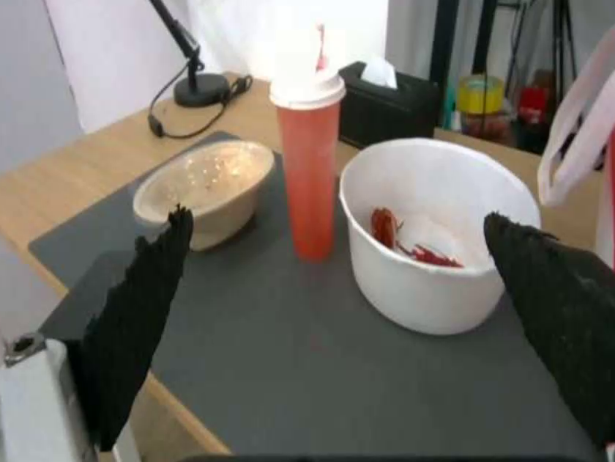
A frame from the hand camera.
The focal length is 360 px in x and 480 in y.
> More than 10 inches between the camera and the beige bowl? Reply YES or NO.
YES
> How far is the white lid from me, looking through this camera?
In this image, the depth of the white lid is roughly 15.8 inches.
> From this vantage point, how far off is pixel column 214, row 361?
The camera depth at pixel column 214, row 361 is 15.8 inches.
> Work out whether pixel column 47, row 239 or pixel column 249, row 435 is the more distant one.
From the camera's viewpoint, the farther of pixel column 47, row 239 and pixel column 249, row 435 is pixel column 47, row 239.
